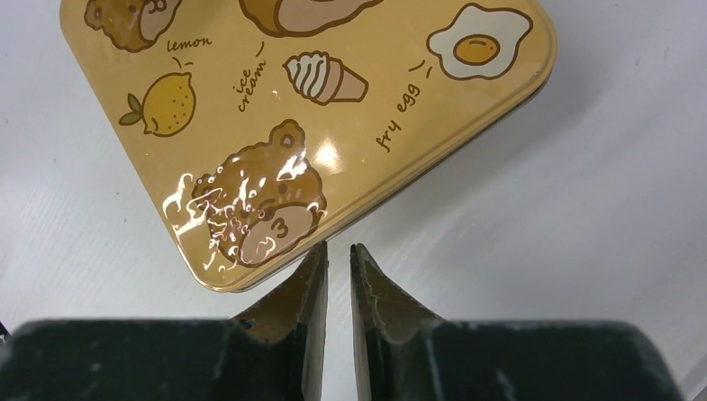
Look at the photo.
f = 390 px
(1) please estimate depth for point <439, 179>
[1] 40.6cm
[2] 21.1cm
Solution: [2] 21.1cm
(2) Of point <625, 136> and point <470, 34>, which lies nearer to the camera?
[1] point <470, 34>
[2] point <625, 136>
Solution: [1] point <470, 34>
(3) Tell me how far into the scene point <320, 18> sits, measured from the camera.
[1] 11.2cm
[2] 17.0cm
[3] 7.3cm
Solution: [2] 17.0cm
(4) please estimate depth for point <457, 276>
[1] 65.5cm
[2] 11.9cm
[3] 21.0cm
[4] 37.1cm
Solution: [3] 21.0cm
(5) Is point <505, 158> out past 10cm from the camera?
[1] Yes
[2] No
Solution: [1] Yes
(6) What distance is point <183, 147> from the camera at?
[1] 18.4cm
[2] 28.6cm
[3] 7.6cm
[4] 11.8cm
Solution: [1] 18.4cm
